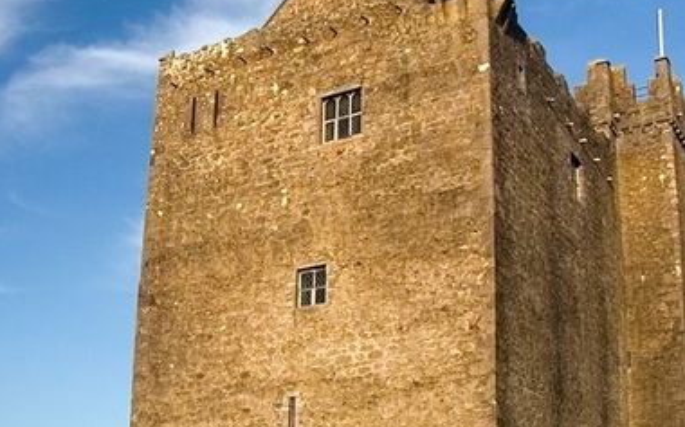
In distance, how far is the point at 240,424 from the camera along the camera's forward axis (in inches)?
805

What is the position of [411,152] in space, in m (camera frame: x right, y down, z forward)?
(1.31, -1.17, 20.20)

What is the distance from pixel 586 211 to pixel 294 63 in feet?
24.5

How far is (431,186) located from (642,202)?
8.79 metres

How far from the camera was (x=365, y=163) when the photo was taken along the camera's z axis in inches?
815

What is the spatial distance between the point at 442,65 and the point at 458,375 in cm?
603

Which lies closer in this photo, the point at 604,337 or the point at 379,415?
the point at 379,415

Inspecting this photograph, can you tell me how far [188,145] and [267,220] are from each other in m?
3.23

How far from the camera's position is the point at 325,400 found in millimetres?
19542

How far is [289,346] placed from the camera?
2029cm

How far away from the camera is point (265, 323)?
20.8 metres

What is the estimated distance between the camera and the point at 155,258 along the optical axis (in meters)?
23.0

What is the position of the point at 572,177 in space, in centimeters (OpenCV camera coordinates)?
(507, -80, 2380)

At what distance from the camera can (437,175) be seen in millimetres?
19720

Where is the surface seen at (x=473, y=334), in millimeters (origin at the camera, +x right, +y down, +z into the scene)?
(2235, 2075, 18345)

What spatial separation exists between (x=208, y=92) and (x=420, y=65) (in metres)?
5.45

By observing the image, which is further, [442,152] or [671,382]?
[671,382]

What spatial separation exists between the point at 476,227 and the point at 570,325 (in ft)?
14.1

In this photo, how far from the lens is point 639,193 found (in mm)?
26543

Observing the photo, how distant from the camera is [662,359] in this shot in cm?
2494
